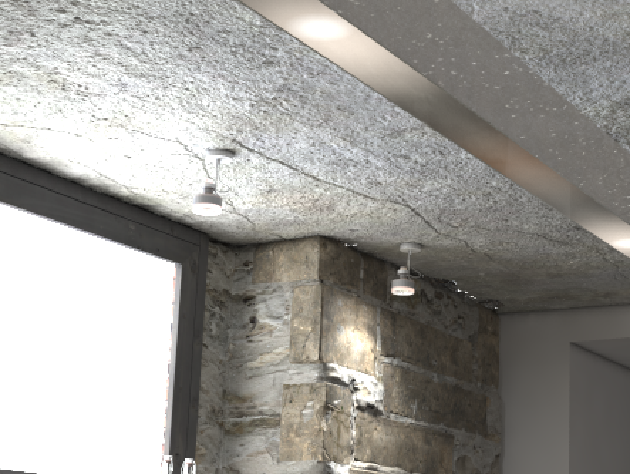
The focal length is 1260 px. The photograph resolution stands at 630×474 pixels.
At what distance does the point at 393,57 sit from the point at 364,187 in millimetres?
2225

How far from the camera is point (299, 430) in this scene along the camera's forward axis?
13.1ft

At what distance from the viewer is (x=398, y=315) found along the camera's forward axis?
14.5ft

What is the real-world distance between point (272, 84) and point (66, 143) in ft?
2.38

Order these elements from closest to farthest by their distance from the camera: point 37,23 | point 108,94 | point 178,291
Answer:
point 37,23
point 108,94
point 178,291

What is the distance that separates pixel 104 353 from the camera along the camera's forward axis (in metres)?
3.71

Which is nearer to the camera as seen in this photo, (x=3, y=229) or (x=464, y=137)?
(x=464, y=137)

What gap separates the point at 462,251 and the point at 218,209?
122cm

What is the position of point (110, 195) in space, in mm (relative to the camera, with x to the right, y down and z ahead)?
(-610, -121, 3771)

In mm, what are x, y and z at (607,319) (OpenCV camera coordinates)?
(1148, 324, 4932)

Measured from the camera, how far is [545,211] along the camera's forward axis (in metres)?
3.72

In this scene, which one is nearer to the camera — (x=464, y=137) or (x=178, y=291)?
(x=464, y=137)

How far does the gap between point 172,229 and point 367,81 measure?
2.64m

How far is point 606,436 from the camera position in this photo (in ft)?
17.2

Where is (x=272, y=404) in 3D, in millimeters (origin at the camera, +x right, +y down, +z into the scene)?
(-138, 544, 4063)

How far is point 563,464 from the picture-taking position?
16.0ft

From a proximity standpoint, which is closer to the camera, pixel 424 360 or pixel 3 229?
pixel 3 229

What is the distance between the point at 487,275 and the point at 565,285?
316 millimetres

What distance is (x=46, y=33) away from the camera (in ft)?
8.64

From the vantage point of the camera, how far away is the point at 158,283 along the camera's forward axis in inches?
156

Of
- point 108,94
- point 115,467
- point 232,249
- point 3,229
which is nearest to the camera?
point 108,94

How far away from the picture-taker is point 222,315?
4180mm

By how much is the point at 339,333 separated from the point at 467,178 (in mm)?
854
